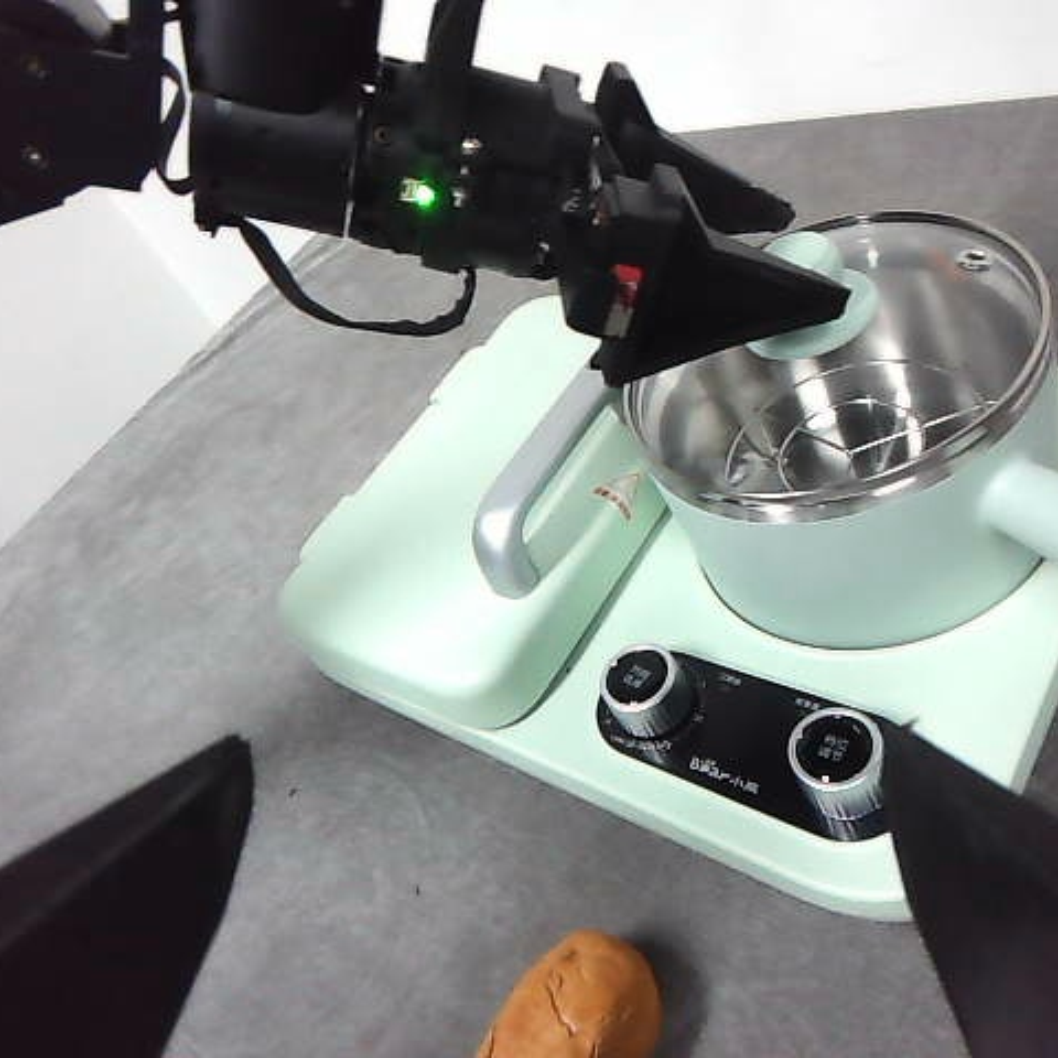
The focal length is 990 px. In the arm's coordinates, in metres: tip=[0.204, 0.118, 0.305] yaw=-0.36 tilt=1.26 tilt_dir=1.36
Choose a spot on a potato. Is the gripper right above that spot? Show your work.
Potato: pixel (585, 1001)
Spot straight below the gripper: below the picture
Gap right in the picture ≈ -0.101 m
Gap up in the picture ≈ 0.081 m
Picture right, in the arm's axes = (cos(yaw), sin(yaw)) = (cos(-0.36), sin(-0.36)) = (0.936, -0.352)
Picture up, in the arm's axes = (-sin(yaw), cos(yaw)) = (0.352, 0.936)
Move = gap right × picture right + gap up × picture up = -0.101 × (0.936, -0.352) + 0.081 × (0.352, 0.936) = (-0.066, 0.111) m
Target = tip + move = (0.204, 0.118) + (-0.066, 0.111) = (0.138, 0.229) m
Length of the move = √((-0.066)² + 0.111²) = 0.129 m
Lined up (within 0.02 m)? 0.129 ≥ 0.02, so no
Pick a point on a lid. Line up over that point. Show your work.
Lid: pixel (854, 408)
Spot straight below the gripper: below the picture
Gap right in the picture ≈ 0.052 m
Gap up in the picture ≈ 0.231 m
Picture right, in the arm's axes = (cos(yaw), sin(yaw)) = (cos(-0.36), sin(-0.36)) = (0.936, -0.352)
Picture up, in the arm's axes = (-sin(yaw), cos(yaw)) = (0.352, 0.936)
Move = gap right × picture right + gap up × picture up = 0.052 × (0.936, -0.352) + 0.231 × (0.352, 0.936) = (0.130, 0.198) m
Target = tip + move = (0.204, 0.118) + (0.130, 0.198) = (0.334, 0.316) m
Length of the move = √(0.130² + 0.198²) = 0.237 m
Lined up before moving (within 0.02 m)? 0.237 ≥ 0.02, so no
